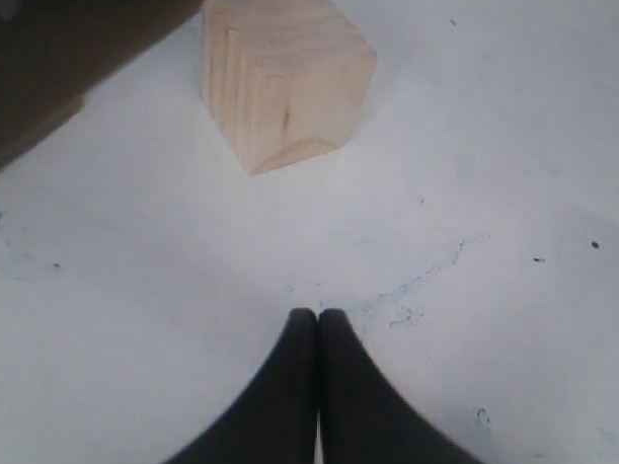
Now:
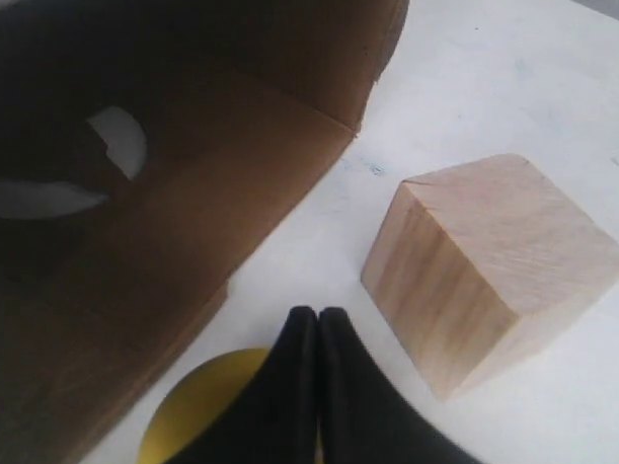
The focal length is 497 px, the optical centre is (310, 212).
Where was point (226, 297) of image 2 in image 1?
[81, 106]
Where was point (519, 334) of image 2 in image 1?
[283, 103]
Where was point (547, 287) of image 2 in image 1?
[298, 63]
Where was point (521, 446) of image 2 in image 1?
[307, 201]
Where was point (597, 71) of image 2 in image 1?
out of view
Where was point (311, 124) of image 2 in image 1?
out of view
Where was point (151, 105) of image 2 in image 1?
out of view
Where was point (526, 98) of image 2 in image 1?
out of view
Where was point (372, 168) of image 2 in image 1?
hidden
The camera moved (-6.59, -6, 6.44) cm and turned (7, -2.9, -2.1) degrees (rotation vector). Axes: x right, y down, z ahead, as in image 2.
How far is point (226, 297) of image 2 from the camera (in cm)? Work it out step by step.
In image 1: (81, 106)
Lens distortion: small
Without the rotation = (81, 106) rotated by (-7, 2.9, 2.1) degrees = (118, 162)
Disparity in y = 162 - 297 = -135 px
Pixels from centre = 162 - 212 = -50 px
Depth = (focal length * move down - pixels from centre * move ahead) / disparity = (497 * (-6) - (-50) * 6.44) / (-135) = (-2982 - (-322)) / (-135) = -2660 / (-135) = 19.7 cm
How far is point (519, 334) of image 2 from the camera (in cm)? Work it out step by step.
In image 1: (283, 103)
Lens distortion: small
Without the rotation = (283, 103) rotated by (-7, 2.9, 2.1) degrees = (311, 165)
Disparity in x = 311 - 519 = -208 px
Pixels from centre = 311 - 310 = 1 px
Depth = (focal length * move right - pixels from centre * move ahead) / disparity = (497 * (-6.59) - 1 * 6.44) / (-208) = (-3275.23 - 6.44) / (-208) = -3281.67 / (-208) = 15.8 cm
